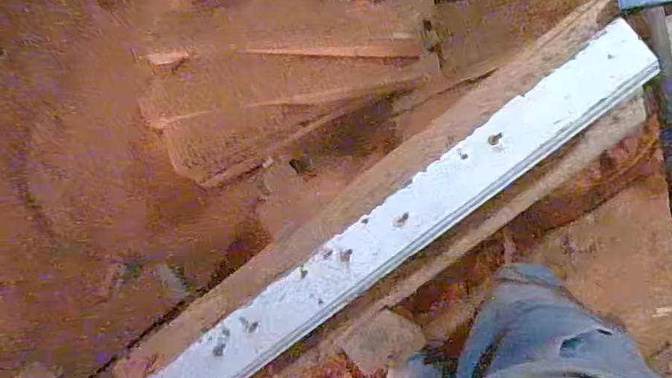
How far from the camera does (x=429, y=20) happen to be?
3.233ft

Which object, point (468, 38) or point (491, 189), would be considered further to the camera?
point (468, 38)

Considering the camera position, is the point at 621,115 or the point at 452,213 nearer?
the point at 452,213

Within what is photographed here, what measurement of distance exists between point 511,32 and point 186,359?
94.1 centimetres

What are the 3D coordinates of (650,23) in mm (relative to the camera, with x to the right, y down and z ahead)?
(326, -172, 492)

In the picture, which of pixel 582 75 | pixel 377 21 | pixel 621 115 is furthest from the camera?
pixel 377 21

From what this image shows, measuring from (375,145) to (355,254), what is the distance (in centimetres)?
70.8

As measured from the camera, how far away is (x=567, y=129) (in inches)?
16.96

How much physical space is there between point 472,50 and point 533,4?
0.193 m

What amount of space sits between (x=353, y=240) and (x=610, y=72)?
272 mm

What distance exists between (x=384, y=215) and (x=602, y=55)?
0.238 metres

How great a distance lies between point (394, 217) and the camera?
451 mm

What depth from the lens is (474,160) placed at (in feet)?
1.450

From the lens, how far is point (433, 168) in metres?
0.446

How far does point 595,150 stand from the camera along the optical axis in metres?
0.526

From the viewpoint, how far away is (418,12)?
0.972 meters

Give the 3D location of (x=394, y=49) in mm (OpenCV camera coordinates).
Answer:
(118, -277, 979)

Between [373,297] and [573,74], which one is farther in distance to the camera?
[373,297]

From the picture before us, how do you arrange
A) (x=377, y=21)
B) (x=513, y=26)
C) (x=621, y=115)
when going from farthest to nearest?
(x=513, y=26) → (x=377, y=21) → (x=621, y=115)

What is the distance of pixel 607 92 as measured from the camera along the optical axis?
0.421m

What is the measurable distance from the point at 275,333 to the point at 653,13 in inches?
19.64

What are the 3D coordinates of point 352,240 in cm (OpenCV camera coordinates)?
(1.6, 4.8, 46.1)

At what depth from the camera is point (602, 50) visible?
0.418 metres
